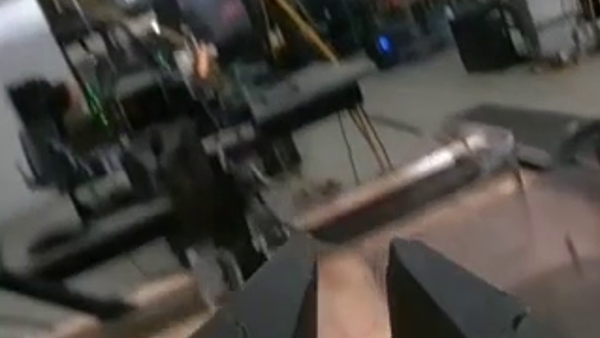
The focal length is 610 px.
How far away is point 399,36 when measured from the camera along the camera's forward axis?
201.04 inches

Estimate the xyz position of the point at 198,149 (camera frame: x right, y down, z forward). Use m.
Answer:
(-0.091, -0.018, 0.550)

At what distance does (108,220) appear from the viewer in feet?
3.59

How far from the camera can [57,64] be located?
432.0 centimetres

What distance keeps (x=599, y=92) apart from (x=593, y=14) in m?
1.11

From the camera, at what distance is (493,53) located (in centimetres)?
459.8

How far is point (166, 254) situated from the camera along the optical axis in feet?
3.41

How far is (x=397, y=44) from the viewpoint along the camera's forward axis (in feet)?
16.82

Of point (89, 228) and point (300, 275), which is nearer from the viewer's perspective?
point (300, 275)

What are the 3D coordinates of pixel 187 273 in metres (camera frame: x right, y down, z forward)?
(-0.155, 0.143, 0.844)

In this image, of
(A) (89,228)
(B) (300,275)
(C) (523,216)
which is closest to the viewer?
(B) (300,275)

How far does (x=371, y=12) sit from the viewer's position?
5067 mm

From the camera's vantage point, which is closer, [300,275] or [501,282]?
[300,275]

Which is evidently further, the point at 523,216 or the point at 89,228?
the point at 89,228

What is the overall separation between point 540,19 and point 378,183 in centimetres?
373.4

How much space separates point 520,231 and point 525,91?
356.8cm

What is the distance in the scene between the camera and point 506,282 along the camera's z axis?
53.2cm

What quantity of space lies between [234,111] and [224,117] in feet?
0.04

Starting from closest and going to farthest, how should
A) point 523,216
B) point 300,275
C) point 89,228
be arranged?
point 300,275 → point 523,216 → point 89,228

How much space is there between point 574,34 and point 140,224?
3.86 metres

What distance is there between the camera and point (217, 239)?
730 millimetres

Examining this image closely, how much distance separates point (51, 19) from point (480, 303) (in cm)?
463.3

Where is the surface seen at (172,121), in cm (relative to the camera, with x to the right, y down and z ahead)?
(-12.1, -4.6, 57.7)
